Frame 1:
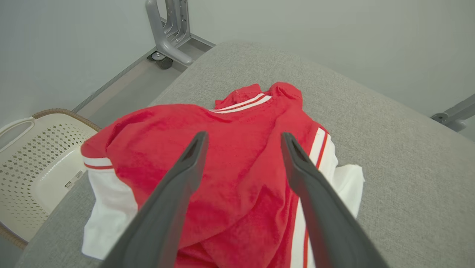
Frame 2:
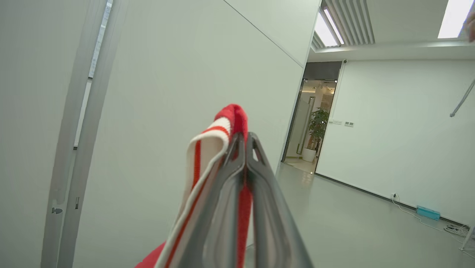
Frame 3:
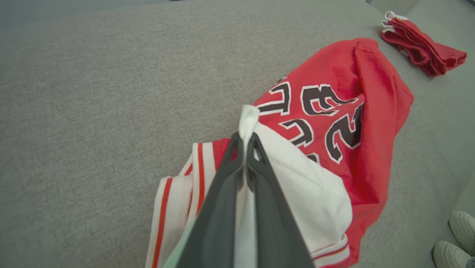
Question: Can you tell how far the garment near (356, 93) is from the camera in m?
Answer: 0.206

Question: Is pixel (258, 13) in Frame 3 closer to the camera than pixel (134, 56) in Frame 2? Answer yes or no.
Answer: Yes

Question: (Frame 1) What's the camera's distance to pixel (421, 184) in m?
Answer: 0.220

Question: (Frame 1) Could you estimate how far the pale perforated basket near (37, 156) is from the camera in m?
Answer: 0.431

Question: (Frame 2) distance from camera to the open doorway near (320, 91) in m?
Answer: 4.234

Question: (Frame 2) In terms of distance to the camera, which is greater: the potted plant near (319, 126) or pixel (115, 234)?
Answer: potted plant near (319, 126)

